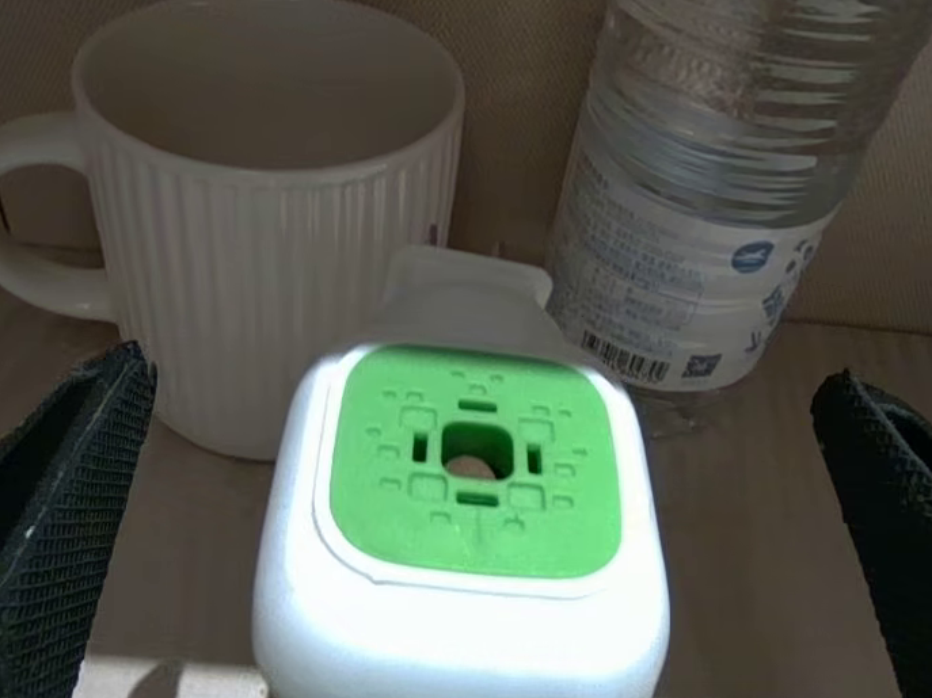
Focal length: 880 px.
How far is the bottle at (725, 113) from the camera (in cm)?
20.7
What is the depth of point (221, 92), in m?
0.249
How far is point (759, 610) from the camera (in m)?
0.234
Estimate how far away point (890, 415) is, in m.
0.104
